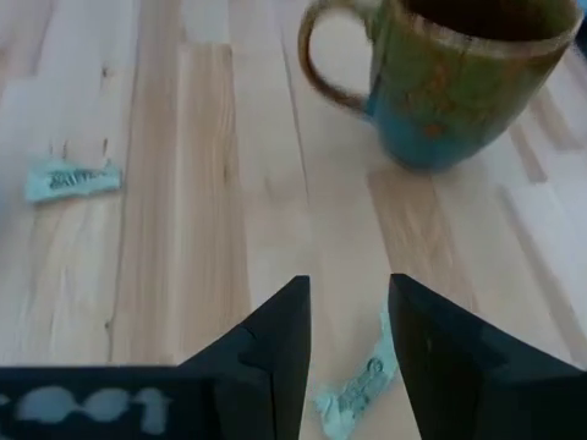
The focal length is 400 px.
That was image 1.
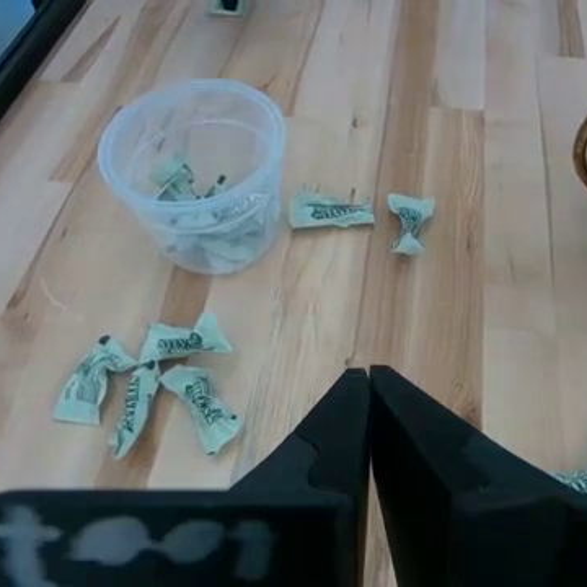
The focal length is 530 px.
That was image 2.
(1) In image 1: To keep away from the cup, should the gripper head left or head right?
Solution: Left.
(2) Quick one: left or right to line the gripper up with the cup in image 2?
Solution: Left.
